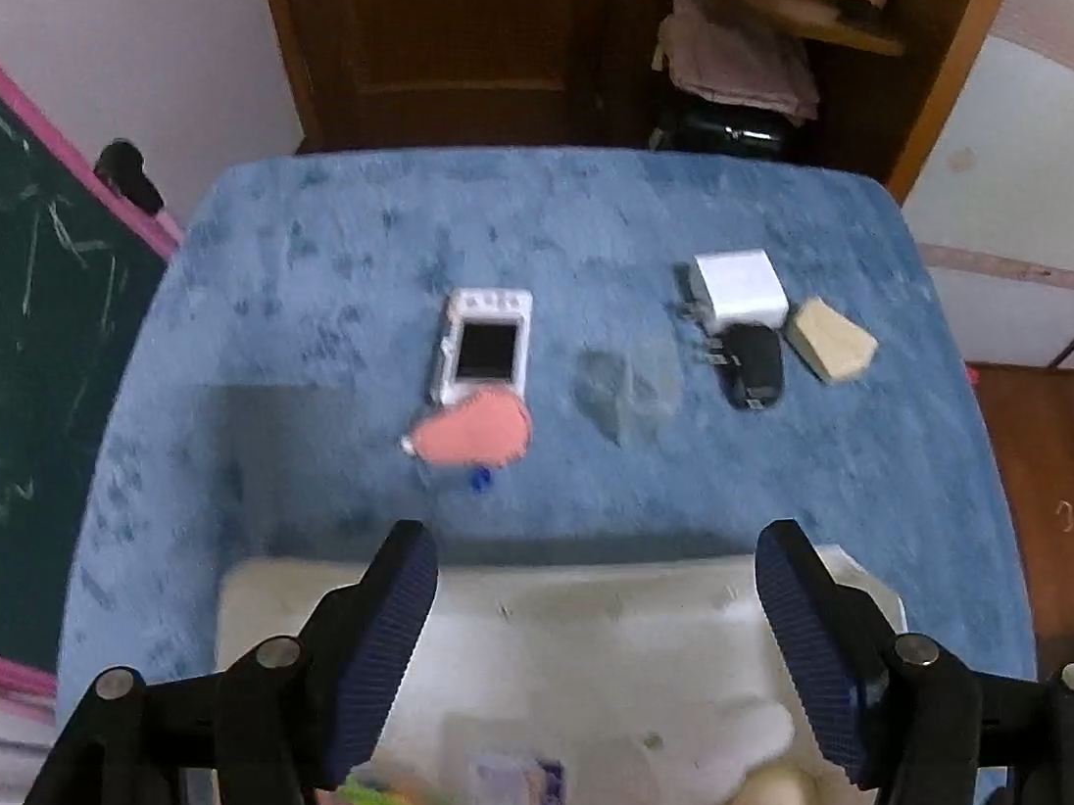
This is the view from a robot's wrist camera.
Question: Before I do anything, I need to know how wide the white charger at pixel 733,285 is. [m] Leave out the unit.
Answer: 0.063

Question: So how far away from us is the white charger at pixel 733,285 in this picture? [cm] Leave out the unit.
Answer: 40.3

